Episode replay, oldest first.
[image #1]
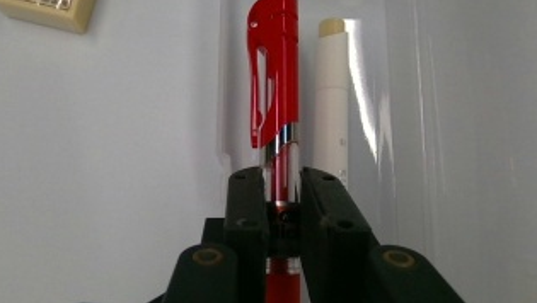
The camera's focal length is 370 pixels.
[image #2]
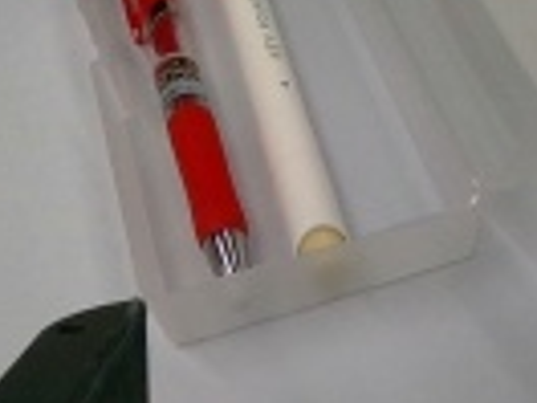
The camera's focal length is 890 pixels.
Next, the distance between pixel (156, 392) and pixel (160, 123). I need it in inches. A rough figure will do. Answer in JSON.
{"answer_in": 3}
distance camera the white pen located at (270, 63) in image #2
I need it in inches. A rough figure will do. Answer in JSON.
{"answer_in": 9}
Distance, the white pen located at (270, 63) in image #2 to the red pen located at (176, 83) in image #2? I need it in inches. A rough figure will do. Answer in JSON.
{"answer_in": 1}
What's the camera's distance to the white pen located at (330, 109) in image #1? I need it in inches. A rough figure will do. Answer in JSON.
{"answer_in": 5}
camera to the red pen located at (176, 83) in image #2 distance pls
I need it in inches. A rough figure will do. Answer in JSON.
{"answer_in": 9}
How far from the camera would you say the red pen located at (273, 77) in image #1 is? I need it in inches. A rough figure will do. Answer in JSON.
{"answer_in": 4}
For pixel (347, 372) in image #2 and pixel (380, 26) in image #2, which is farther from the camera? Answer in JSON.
{"answer": "pixel (380, 26) in image #2"}
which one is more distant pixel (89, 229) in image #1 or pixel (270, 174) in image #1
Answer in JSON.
{"answer": "pixel (89, 229) in image #1"}
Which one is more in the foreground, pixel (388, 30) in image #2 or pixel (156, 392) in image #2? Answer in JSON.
{"answer": "pixel (156, 392) in image #2"}
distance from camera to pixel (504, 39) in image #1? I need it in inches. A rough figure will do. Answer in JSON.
{"answer_in": 6}
